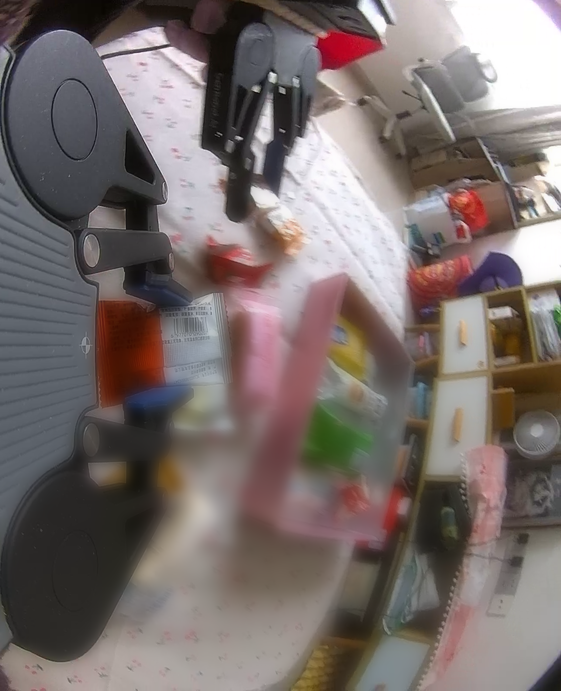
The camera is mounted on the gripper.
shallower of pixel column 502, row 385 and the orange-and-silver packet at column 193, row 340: the orange-and-silver packet at column 193, row 340
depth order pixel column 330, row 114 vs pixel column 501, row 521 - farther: pixel column 330, row 114
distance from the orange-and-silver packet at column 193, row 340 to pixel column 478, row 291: 58.3 inches
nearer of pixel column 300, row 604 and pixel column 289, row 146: pixel column 289, row 146
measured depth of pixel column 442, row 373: 42.8 inches
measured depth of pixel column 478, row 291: 47.3 inches
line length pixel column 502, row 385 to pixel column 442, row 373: 9.9 inches
